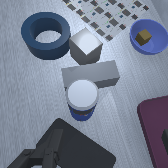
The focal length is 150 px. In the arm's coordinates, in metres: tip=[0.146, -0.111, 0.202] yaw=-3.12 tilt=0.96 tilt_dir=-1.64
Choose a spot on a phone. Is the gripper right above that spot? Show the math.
Phone: at (79, 149)
Spot straight below the gripper: (93, 139)
Gap right in the image ≈ -0.029 m
Gap up in the image ≈ -0.019 m
Image right, in the arm's axes = (cos(yaw), sin(yaw)) = (cos(-3.12), sin(-3.12)) = (-1.000, -0.022)
Image up, in the arm's axes = (-sin(yaw), cos(yaw)) = (0.022, -1.000)
Move = gap right × image right + gap up × image up = -0.029 × (-1.000, -0.022) + (-0.019) × (0.022, -1.000) = (0.029, 0.020) m
Target = tip + move = (0.146, -0.111) + (0.029, 0.020) = (0.175, -0.091) m
Distance to move = √(0.029² + 0.020²) = 0.035 m
Lined up (within 0.02 m)? 0.035 ≥ 0.02, so no
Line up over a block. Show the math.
Block: at (93, 73)
Spot straight below the gripper: (93, 139)
Gap right in the image ≈ -0.008 m
Gap up in the image ≈ 0.137 m
Image right, in the arm's axes = (cos(yaw), sin(yaw)) = (cos(-3.12), sin(-3.12)) = (-1.000, -0.022)
Image up, in the arm's axes = (-sin(yaw), cos(yaw)) = (0.022, -1.000)
Move = gap right × image right + gap up × image up = -0.008 × (-1.000, -0.022) + 0.137 × (0.022, -1.000) = (0.011, -0.137) m
Target = tip + move = (0.146, -0.111) + (0.011, -0.137) = (0.157, -0.248) m
Distance to move = √(0.011² + (-0.137)²) = 0.137 m
Lined up already (within 0.02 m)? 0.137 ≥ 0.02, so no
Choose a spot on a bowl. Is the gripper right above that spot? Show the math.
Bowl: at (156, 40)
Spot straight below the gripper: (93, 139)
Gap right in the image ≈ 0.177 m
Gap up in the image ≈ 0.277 m
Image right, in the arm's axes = (cos(yaw), sin(yaw)) = (cos(-3.12), sin(-3.12)) = (-1.000, -0.022)
Image up, in the arm's axes = (-sin(yaw), cos(yaw)) = (0.022, -1.000)
Move = gap right × image right + gap up × image up = 0.177 × (-1.000, -0.022) + 0.277 × (0.022, -1.000) = (-0.171, -0.281) m
Target = tip + move = (0.146, -0.111) + (-0.171, -0.281) = (-0.025, -0.392) m
Distance to move = √((-0.171)² + (-0.281)²) = 0.329 m
Lined up (within 0.02 m)? 0.329 ≥ 0.02, so no
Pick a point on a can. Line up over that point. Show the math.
Can: at (82, 98)
Spot straight below the gripper: (93, 139)
Gap right in the image ≈ -0.029 m
Gap up in the image ≈ 0.056 m
Image right, in the arm's axes = (cos(yaw), sin(yaw)) = (cos(-3.12), sin(-3.12)) = (-1.000, -0.022)
Image up, in the arm's axes = (-sin(yaw), cos(yaw)) = (0.022, -1.000)
Move = gap right × image right + gap up × image up = -0.029 × (-1.000, -0.022) + 0.056 × (0.022, -1.000) = (0.030, -0.055) m
Target = tip + move = (0.146, -0.111) + (0.030, -0.055) = (0.176, -0.166) m
Distance to move = √(0.030² + (-0.055)²) = 0.063 m
Lined up already (within 0.02 m)? 0.063 ≥ 0.02, so no
